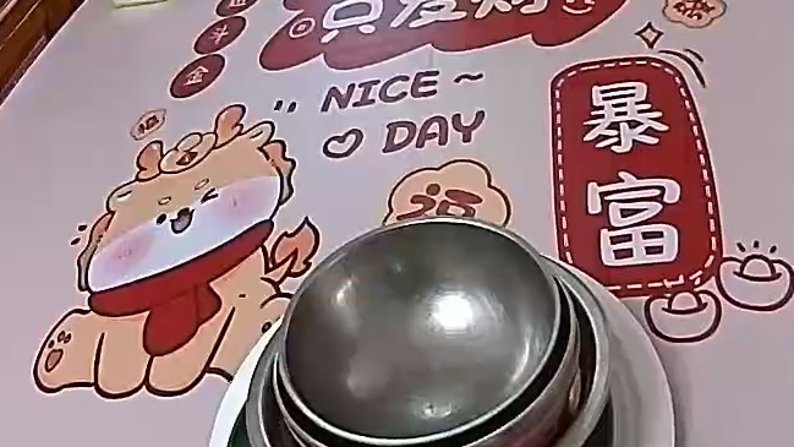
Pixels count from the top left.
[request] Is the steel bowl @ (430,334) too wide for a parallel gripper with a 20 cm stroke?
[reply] No
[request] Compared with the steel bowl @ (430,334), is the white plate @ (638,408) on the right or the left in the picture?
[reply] Right
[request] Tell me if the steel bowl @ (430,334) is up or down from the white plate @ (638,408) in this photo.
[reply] Up
